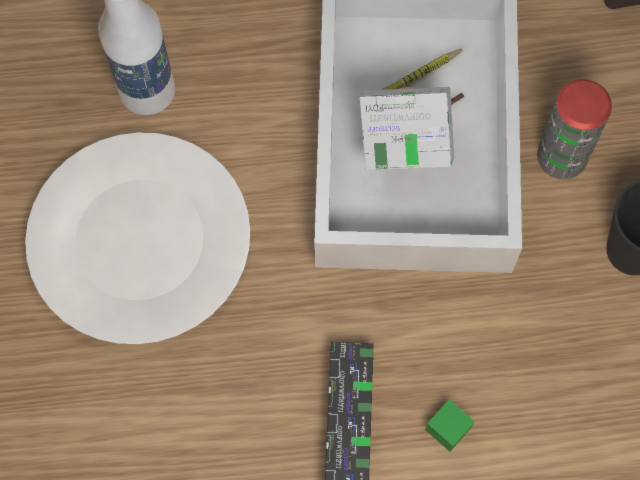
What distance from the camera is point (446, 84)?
1.421 meters

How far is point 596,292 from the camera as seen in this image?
1346 millimetres

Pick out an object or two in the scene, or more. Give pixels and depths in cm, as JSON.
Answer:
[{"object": "plate", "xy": [137, 238], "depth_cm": 136.4}, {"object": "cube", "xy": [449, 425], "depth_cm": 126.9}]

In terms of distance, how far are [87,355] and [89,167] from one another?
198 millimetres

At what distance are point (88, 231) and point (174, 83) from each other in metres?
0.187

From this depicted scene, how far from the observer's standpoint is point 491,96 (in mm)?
1416

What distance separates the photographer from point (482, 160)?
1.392 meters

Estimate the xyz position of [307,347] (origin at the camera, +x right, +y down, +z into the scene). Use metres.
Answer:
(-0.012, 0.107, 1.329)

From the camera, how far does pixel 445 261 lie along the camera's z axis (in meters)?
1.326

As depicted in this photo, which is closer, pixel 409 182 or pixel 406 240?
pixel 406 240

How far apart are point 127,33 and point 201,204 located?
0.665 ft

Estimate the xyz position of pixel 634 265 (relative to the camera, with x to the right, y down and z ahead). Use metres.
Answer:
(0.309, 0.025, 1.310)

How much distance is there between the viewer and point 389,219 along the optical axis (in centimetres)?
137.0

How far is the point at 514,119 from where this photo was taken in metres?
1.328

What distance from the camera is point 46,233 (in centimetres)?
135.8

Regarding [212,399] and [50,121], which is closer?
[212,399]

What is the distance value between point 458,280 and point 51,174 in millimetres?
437
